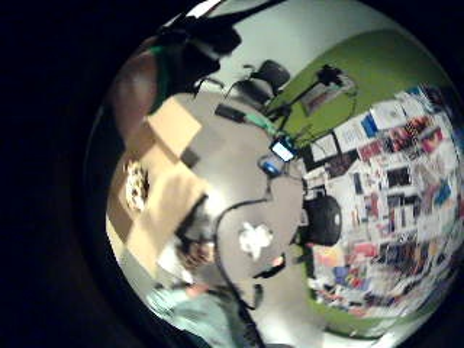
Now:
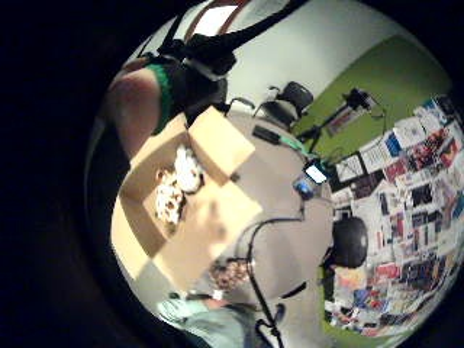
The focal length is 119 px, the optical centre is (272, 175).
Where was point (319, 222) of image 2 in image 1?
[288, 201]
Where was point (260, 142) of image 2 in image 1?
[224, 121]
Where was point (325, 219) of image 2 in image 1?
[294, 198]
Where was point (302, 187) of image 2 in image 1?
[268, 166]
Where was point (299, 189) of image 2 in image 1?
[265, 167]
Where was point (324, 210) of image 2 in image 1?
[292, 189]
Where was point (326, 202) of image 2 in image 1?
[295, 180]
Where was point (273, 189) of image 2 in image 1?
[236, 168]
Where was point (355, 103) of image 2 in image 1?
[328, 80]
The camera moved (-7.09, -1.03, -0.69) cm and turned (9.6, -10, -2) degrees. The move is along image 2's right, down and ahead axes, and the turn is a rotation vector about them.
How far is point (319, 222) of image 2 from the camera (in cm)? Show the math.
Same point in image 1: (288, 201)
Lens distortion: too large to triangulate
Depth ≈ 57.6 cm
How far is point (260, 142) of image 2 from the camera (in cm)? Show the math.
Same point in image 1: (224, 121)
Lens distortion: too large to triangulate
Depth ≈ 59.4 cm
